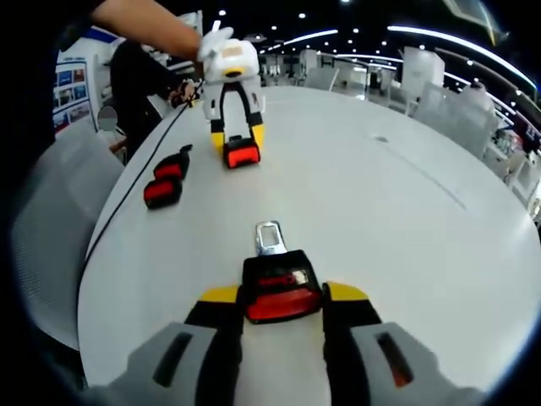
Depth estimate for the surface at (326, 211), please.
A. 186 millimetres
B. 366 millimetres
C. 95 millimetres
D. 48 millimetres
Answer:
A
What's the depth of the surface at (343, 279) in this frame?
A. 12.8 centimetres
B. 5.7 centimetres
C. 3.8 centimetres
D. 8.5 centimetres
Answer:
A
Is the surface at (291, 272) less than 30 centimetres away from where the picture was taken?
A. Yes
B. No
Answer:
A
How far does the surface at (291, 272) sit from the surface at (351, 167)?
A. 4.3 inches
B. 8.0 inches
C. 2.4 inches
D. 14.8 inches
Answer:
B
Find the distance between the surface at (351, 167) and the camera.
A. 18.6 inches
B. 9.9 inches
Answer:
B
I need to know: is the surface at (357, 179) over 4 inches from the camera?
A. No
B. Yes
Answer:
B
